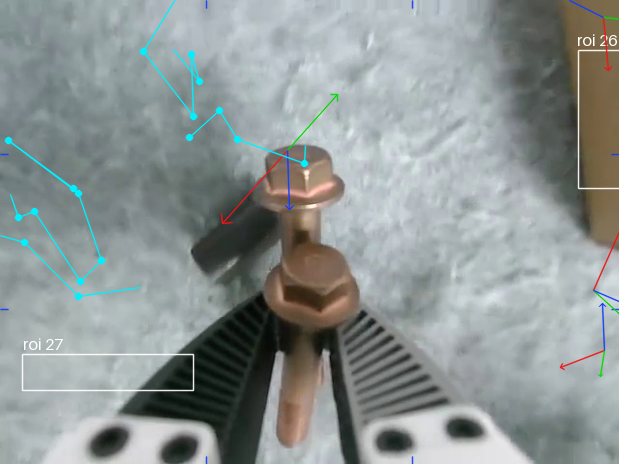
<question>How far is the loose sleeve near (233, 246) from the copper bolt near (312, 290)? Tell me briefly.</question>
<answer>Just about 5.6 cm.</answer>
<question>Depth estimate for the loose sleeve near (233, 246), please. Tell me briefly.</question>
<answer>Approximately 14.9 cm.</answer>
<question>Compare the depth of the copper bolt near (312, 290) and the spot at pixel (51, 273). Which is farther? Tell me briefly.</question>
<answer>Probably the spot at pixel (51, 273).</answer>
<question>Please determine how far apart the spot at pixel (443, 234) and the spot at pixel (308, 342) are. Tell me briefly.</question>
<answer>They're about 7.5 cm apart.</answer>
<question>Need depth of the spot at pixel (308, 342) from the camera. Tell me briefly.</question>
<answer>Estimated at 11.3 cm.</answer>
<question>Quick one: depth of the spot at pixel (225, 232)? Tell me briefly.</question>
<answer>That's 14.9 cm.</answer>
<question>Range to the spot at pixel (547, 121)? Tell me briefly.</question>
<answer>That's 15.9 cm.</answer>
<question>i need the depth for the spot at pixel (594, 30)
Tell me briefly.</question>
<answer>About 13.0 cm.</answer>
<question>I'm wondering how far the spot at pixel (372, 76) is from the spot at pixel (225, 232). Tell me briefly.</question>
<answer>Somewhere around 7.6 cm.</answer>
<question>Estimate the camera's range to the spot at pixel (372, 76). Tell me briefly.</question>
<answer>Roughly 15.7 cm.</answer>
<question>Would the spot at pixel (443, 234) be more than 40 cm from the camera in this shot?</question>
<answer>no</answer>
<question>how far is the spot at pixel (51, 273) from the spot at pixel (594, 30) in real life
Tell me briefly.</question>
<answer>roughly 19.8 cm</answer>
